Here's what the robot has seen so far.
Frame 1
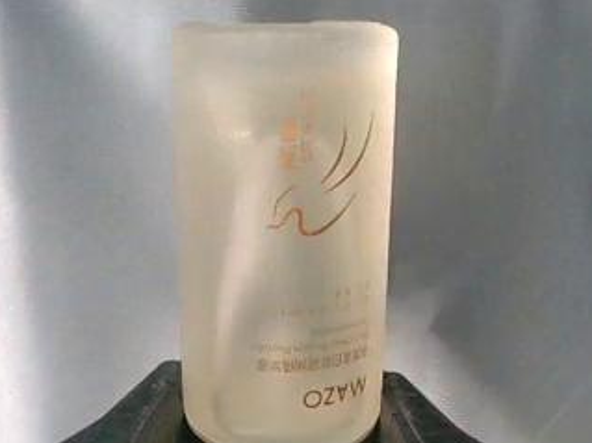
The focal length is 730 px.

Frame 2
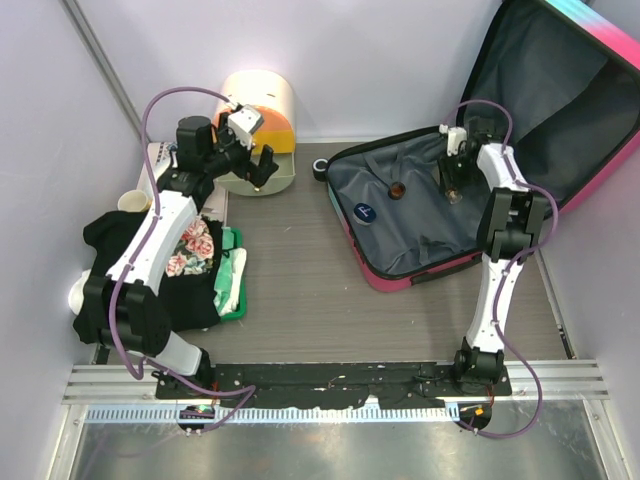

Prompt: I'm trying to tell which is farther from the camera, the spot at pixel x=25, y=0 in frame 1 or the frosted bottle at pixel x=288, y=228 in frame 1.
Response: the spot at pixel x=25, y=0 in frame 1

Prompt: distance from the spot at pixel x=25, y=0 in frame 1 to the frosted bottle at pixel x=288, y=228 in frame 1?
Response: about 7.1 centimeters

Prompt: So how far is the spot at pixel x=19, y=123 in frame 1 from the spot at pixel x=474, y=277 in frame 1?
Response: about 9.5 centimeters

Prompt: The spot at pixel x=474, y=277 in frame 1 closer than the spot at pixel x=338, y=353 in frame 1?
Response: no

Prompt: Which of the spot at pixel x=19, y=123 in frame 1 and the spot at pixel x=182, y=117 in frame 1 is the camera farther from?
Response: the spot at pixel x=19, y=123 in frame 1

